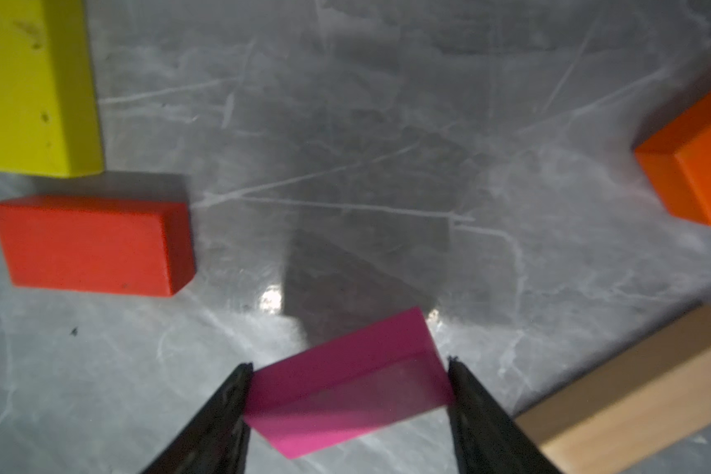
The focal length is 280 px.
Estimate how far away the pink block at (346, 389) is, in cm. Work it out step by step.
Actual size ≈ 6.0 cm
Opposite edges: (252, 427), (438, 353)
Apparent size = √((438 − 252)² + (427 − 353)²) = 200 px
Distance from the camera = focal length × actual size ÷ apparent size = 280 × 6.0 ÷ 200 = 8.4 cm
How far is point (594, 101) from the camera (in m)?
0.09
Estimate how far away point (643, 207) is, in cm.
9.9
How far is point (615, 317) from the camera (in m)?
0.11
